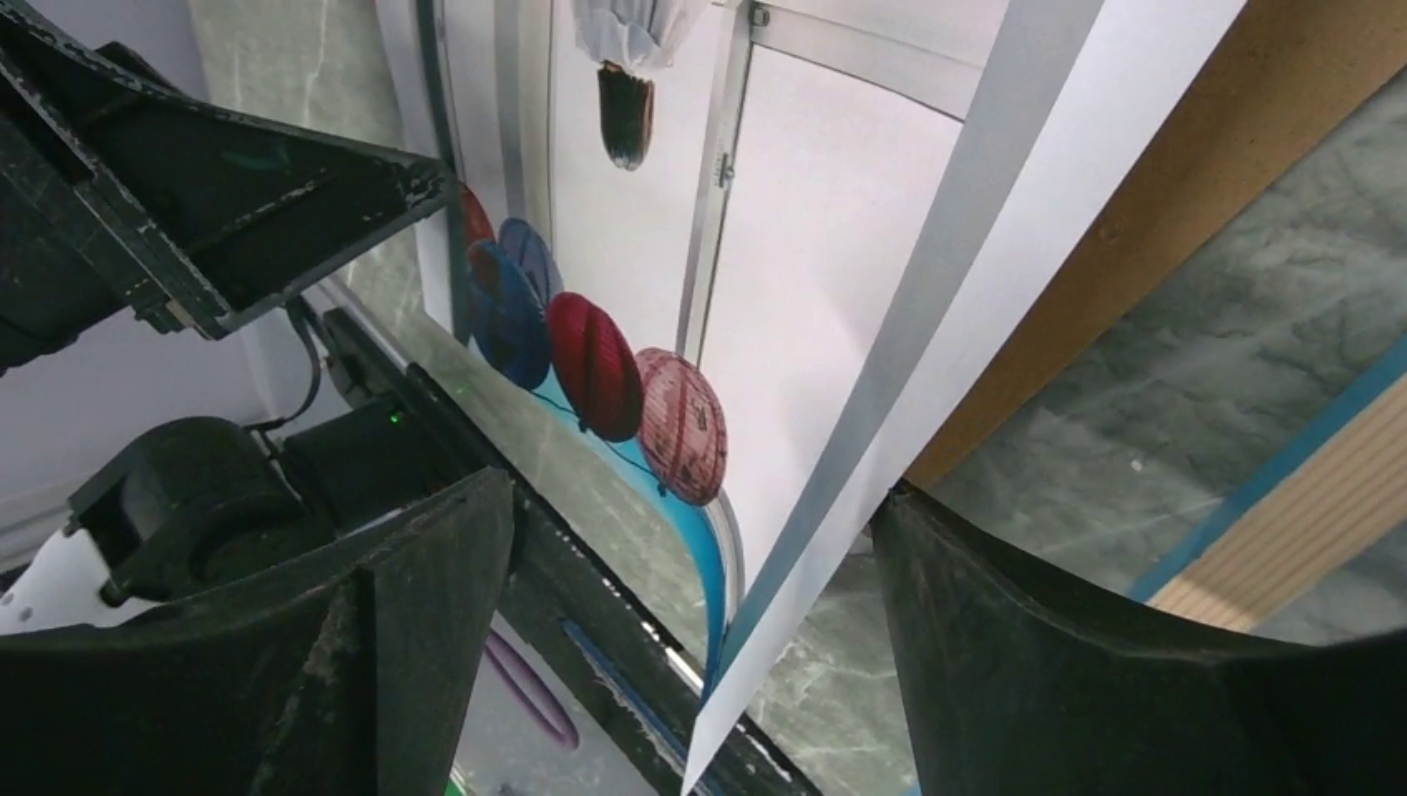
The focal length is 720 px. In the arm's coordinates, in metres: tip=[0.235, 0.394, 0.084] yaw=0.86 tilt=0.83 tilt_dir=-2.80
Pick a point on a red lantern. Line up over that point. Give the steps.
Red lantern: at (593, 364)
Going straight down, the gripper lands at: (858, 384)
Gap right in the picture ≈ -0.119 m
Gap up in the picture ≈ -0.035 m (measured parallel to the ground, though from here the point appears above the landing spot)
Picture right, in the arm's axes = (cos(yaw), sin(yaw)) = (cos(0.86), sin(0.86)) = (0.652, 0.758)
Picture up, in the arm's axes = (-sin(yaw), cos(yaw)) = (-0.758, 0.652)
Move = gap right * picture right + gap up * picture up = -0.119 * (0.652, 0.758) + (-0.035) * (-0.758, 0.652) = (-0.051, -0.113) m
Goal = tip + move = (0.235, 0.394) + (-0.051, -0.113) = (0.184, 0.281) m
Length of the move = sqrt((-0.051)^2 + (-0.113)^2) = 0.124 m
Lined up to begin with (within 0.02 m)? 0.124 >= 0.02, so no
